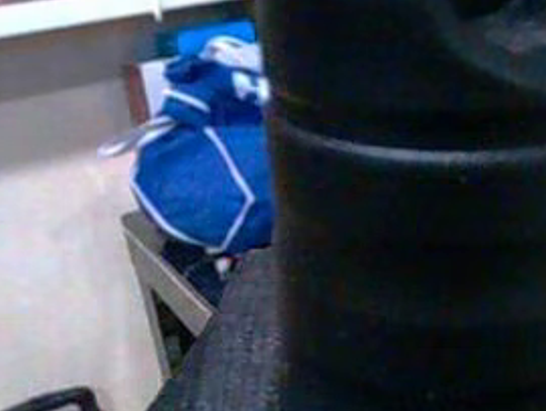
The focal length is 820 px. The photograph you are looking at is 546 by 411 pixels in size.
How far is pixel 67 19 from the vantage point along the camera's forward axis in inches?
42.82

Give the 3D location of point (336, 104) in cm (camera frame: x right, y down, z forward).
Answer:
(0.5, -0.7, 5.7)

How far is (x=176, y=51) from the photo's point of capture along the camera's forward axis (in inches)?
47.58

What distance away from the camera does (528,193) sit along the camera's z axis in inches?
2.14

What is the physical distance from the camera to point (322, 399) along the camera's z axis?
0.060m

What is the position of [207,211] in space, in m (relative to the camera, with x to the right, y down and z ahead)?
(-0.075, 0.007, 0.969)

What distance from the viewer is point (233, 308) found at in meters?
0.078

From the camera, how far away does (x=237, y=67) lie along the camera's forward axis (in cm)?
108.4

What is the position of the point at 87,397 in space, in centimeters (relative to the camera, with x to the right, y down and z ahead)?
(-28.8, 30.2, 131.8)

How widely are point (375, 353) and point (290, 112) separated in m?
0.018

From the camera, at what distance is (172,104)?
1.072m

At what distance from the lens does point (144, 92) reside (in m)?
1.193

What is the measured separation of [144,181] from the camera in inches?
41.29
